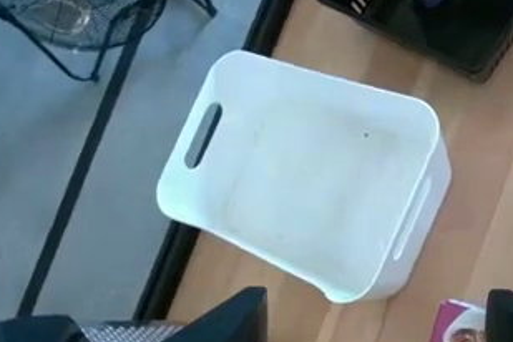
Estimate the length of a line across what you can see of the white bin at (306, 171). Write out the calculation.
True span ≈ 20.6 cm
Edge pixels: (190, 114), (431, 225)
Span in pixels = √((431 - 190)² + (225 - 114)²) = 265 px
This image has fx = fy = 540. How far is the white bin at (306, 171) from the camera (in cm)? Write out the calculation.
Depth = focal length · true span / span in pixels = 540 · 20.6 / 265 = 42.0 cm
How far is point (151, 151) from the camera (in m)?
1.710
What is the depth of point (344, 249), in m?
0.424
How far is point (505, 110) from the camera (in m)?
0.399
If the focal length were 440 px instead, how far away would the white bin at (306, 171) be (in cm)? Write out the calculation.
Depth = focal length · true span / span in pixels = 440 · 20.6 / 265 = 34.2 cm
